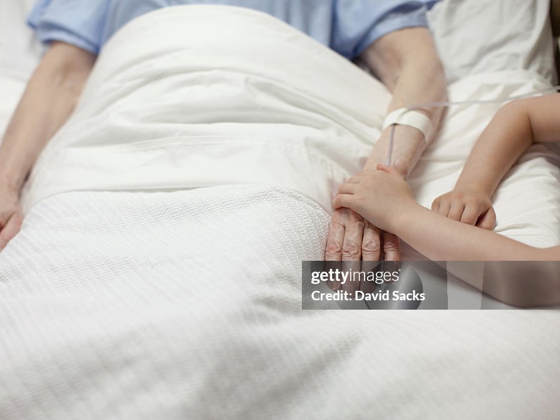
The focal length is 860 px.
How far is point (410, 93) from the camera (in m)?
1.23
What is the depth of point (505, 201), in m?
1.11
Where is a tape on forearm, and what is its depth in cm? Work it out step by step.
Pixel: (409, 121)
Edges: (388, 115), (432, 127)
Apparent size = sqrt((432 - 388)^2 + (127 - 115)^2) = 46 px
Physical size: about 6.5 cm
Depth = focal length * physical size / apparent size = 860 * 6.5 / 46 = 121.5 cm
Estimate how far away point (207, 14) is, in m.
1.26
